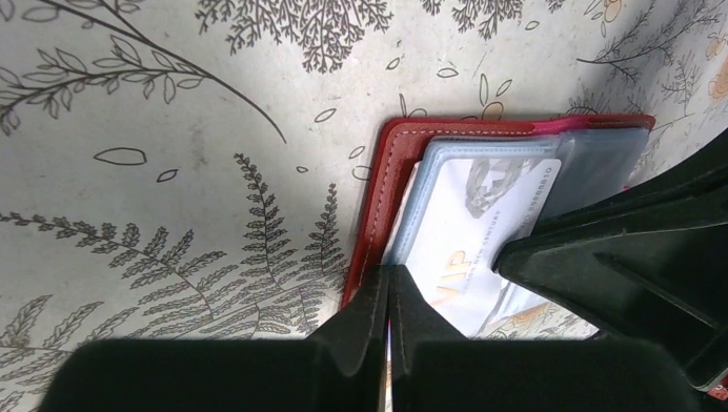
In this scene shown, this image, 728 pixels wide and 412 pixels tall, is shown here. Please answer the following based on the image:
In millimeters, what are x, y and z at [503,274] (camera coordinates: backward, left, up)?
(-170, -54, -26)

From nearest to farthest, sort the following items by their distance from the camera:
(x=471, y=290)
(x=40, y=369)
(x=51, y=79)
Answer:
(x=51, y=79) → (x=40, y=369) → (x=471, y=290)

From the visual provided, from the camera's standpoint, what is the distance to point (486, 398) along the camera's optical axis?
30 mm

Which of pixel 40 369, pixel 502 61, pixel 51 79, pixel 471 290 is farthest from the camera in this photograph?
pixel 471 290

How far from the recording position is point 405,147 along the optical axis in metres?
0.125

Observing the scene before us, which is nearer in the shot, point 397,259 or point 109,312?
point 109,312

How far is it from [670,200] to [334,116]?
12.8 centimetres

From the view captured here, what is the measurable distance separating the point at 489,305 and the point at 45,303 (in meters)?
0.155

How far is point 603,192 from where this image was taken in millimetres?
193

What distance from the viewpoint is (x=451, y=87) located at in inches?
5.00

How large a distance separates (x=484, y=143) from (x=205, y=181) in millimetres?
78

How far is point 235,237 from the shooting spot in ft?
0.374

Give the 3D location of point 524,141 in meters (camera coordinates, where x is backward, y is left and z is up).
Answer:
(-0.143, -0.052, 0.021)

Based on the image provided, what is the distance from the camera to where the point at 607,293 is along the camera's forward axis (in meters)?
0.166

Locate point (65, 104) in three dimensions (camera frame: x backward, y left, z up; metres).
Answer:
(-0.080, 0.050, 0.017)

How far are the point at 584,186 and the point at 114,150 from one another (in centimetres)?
16.5

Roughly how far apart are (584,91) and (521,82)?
0.132ft

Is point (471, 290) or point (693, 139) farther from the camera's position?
point (693, 139)

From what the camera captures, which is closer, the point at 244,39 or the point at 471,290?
the point at 244,39

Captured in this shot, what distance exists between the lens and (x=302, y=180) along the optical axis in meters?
0.116

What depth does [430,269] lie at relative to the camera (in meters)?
0.156

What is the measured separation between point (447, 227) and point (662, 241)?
0.260 ft

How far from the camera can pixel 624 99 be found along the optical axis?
0.608 ft
